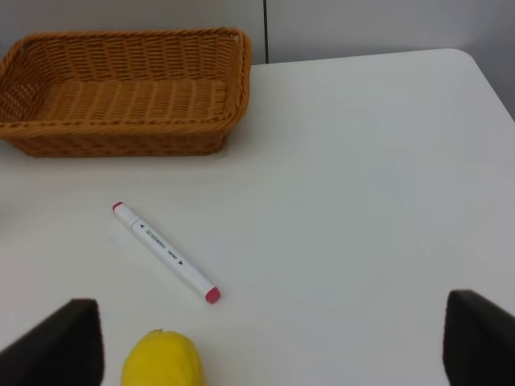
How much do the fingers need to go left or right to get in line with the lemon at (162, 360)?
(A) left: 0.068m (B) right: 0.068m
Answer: A
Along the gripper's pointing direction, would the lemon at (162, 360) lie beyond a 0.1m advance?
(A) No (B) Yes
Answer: B
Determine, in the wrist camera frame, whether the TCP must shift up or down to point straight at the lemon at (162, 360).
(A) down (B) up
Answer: A
